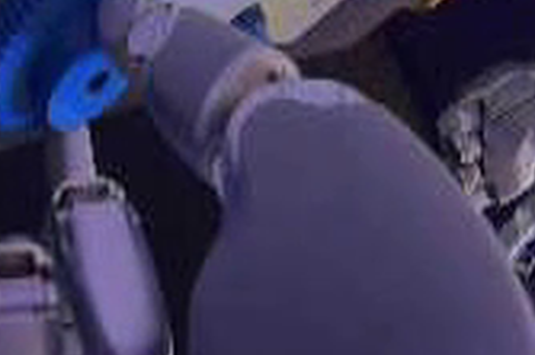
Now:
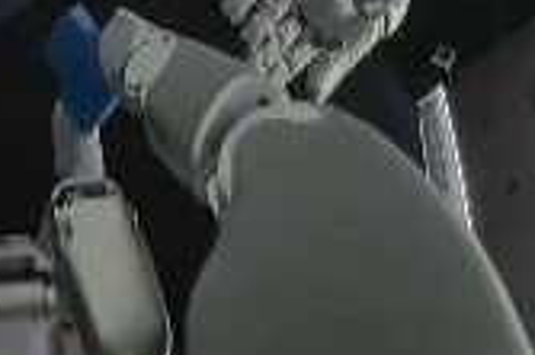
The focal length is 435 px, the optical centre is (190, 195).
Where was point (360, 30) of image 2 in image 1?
out of view
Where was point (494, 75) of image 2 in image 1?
out of view
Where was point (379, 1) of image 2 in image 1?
out of view
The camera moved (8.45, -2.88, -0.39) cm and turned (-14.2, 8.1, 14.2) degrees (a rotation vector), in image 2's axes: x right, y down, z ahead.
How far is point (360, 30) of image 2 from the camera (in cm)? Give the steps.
Match in image 1: out of view, so can't triangulate
Depth ≈ 26.9 cm
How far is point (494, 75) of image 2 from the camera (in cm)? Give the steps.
Match in image 1: out of view, so can't triangulate
Depth ≈ 251.2 cm
